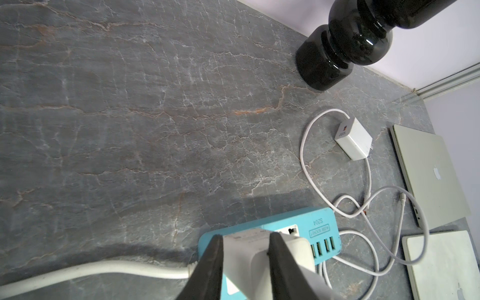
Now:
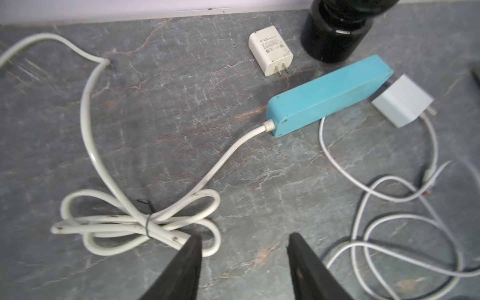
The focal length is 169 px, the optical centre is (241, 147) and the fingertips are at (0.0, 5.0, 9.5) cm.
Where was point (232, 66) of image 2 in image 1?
[234, 55]
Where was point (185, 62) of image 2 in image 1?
[180, 26]
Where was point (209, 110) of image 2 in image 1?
[204, 94]
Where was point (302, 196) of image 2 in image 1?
[288, 207]
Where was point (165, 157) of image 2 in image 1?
[139, 137]
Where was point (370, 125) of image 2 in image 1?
[337, 150]
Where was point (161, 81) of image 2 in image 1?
[144, 35]
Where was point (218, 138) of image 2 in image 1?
[212, 130]
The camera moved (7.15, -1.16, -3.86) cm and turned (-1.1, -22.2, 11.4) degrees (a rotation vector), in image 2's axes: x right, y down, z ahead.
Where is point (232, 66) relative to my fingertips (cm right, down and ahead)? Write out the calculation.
In image 1: (234, 55)
Lens distortion: small
With the camera's turn undone = (234, 55) rotated by (1.1, 22.2, -11.4) degrees = (282, 44)
Parallax in x = 282 − 232 = 50 px
Pixels from centre = 282 − 241 = 41 px
Depth = (focal length × move right − pixels from centre × move ahead) / parallax = (169 × 7.15 − 41 × (-3.86)) / 50 = (1208.35 − (-158.26)) / 50 = 1366.61 / 50 = 27.3 cm
Right of the camera ≈ -1.5 cm
Down from the camera ≈ -12.4 cm
Offset = (right, down, depth) − fingertips = (-1.5, -12.4, 27.3) − (0.0, 5.0, 9.5) = (-1.5, -17.4, 17.8) cm
If I closed now, would that point be between the fingertips? no
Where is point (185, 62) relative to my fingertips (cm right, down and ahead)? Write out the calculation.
In image 1: (180, 26)
Lens distortion: small
With the camera's turn undone = (180, 26) rotated by (1.1, 22.2, -11.4) degrees = (226, 39)
Parallax in x = 226 − 185 = 41 px
Pixels from centre = 226 − 241 = -15 px
Depth = (focal length × move right − pixels from centre × move ahead) / parallax = (169 × 7.15 − (-15) × (-3.86)) / 41 = (1208.35 − 57.9) / 41 = 1150.45 / 41 = 28.1 cm
Right of the camera ≈ -9.3 cm
Down from the camera ≈ -13.3 cm
Offset = (right, down, depth) − fingertips = (-9.3, -13.3, 28.1) − (0.0, 5.0, 9.5) = (-9.3, -18.3, 18.6) cm
If I closed now, would that point be between the fingertips? no
